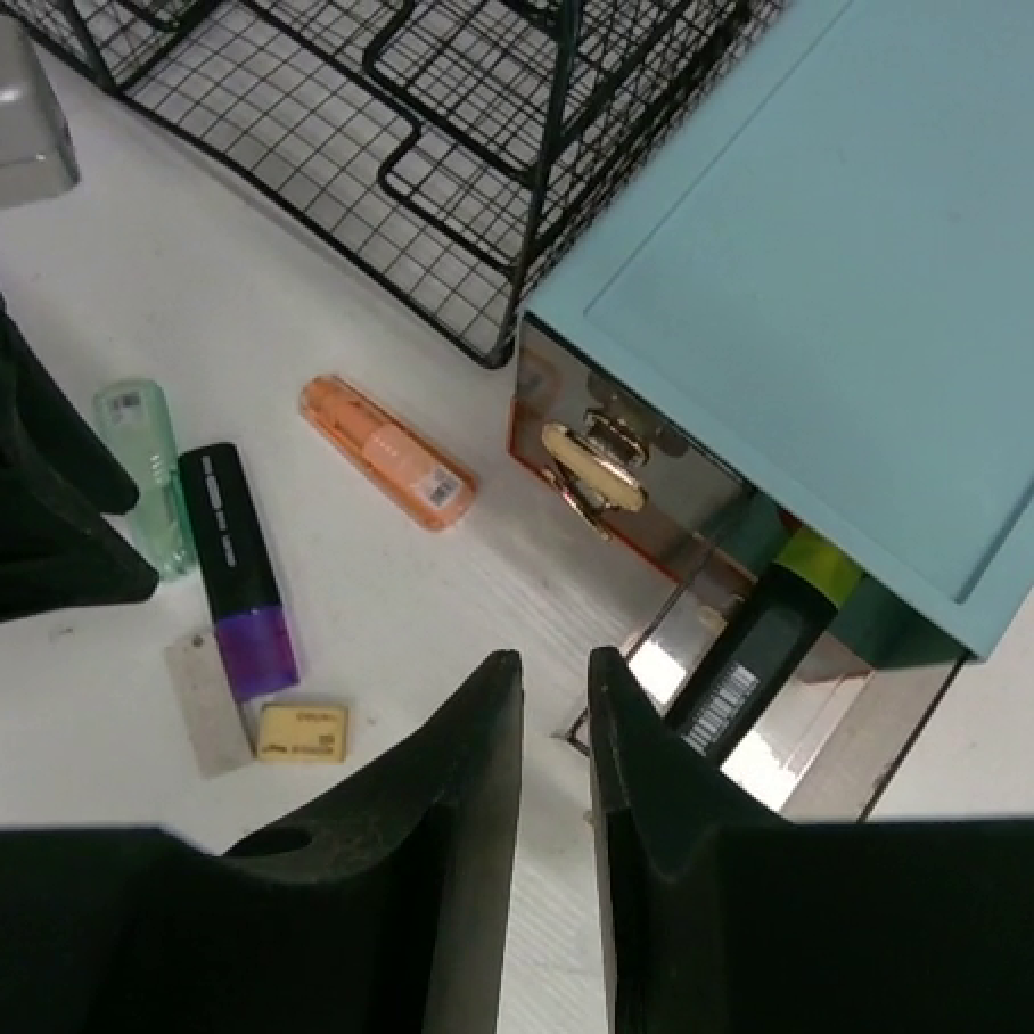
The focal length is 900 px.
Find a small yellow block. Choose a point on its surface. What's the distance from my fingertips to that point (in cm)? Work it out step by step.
Where the fingertips would meet: at (556, 670), depth ~ 14.9 cm
Small yellow block: at (297, 734), depth ~ 34.9 cm
Forward = object depth - fingertip depth = 34.9 - 14.9 = 20.0 cm
Right of the fingertips ~ -10.8 cm
Down from the fingertips ~ 5.1 cm
Total distance = sqrt(forward**2 + right**2 + down**2) = sqrt(20.0**2 + (-10.8)**2 + 5.1**2) = 23.3 cm
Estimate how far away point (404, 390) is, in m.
0.395
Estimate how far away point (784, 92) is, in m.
0.276
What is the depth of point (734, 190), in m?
0.268
